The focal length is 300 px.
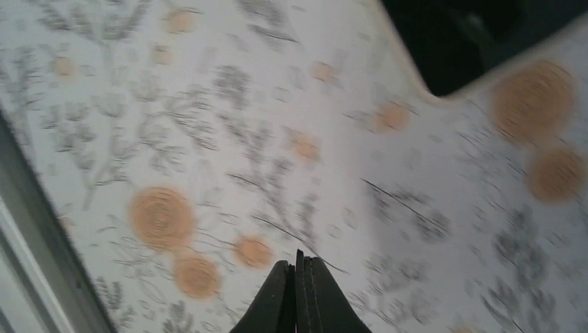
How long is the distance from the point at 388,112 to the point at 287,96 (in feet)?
0.169

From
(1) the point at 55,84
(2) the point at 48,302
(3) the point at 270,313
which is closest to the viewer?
(3) the point at 270,313

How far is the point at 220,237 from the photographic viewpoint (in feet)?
0.561

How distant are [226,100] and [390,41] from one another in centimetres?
8.6

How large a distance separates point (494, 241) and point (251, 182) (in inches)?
5.33

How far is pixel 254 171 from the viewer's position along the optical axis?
161mm

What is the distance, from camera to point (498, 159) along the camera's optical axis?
0.494ft

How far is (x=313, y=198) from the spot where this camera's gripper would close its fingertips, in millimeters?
69

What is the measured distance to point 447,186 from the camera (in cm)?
15.5

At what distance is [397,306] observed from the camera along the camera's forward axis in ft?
0.565

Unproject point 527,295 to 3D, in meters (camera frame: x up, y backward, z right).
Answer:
(-0.070, -0.165, 0.130)

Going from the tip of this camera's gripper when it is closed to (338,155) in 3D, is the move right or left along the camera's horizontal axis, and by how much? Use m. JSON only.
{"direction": "right", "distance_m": 0.021}

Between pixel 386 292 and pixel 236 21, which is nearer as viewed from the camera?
pixel 236 21

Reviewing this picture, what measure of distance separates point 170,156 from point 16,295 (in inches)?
5.49

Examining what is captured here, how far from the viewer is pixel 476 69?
134 millimetres

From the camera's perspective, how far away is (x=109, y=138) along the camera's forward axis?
163 mm

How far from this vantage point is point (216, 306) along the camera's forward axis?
18.1 cm

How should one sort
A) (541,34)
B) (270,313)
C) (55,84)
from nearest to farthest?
(270,313) < (541,34) < (55,84)

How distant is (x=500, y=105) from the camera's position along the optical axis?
0.475 ft

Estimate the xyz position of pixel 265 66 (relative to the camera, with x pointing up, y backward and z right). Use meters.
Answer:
(0.051, -0.149, -0.015)

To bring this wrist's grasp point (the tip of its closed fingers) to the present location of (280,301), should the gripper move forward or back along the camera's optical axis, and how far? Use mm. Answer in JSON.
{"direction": "back", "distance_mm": 30}

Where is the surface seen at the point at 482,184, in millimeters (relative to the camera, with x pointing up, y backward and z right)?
(-8, -154, 97)

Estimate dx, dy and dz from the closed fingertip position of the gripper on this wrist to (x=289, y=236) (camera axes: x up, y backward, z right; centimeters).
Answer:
(-0.4, -7.2, -0.5)

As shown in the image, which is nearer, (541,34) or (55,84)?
(541,34)

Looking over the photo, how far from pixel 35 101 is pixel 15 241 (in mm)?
87

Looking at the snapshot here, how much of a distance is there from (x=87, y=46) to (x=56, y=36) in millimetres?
17
